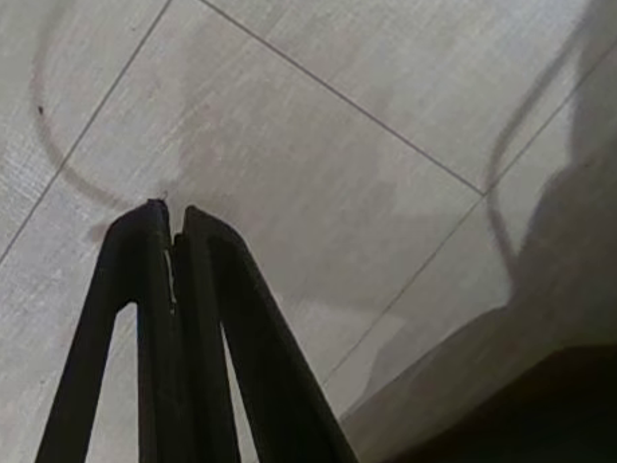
So which is further, the point at (542, 168) or the point at (46, 16)? Tell me briefly.
The point at (542, 168) lies farther out.

Tell me how far into the scene the point at (384, 375) sits, measured from the camera. Tell me briefly.
Close to 20.8 inches.

Estimate the distance from the camera to the point at (448, 226). Tell me briefly.
It's 19.8 inches away.

Depth reading at the point at (450, 27)? Tell me briefly.
Maybe 18.3 inches.

Would you say the point at (613, 124) sits under 30 inches away from the camera? (Y/N)
Y

How far is the point at (448, 226) located from the point at (613, 124)? Tell me briefly.
Around 3.7 inches, point to point.

How far does the point at (149, 117) lie from the point of view of this shot? Tell me briefly.
I'd estimate 17.6 inches.

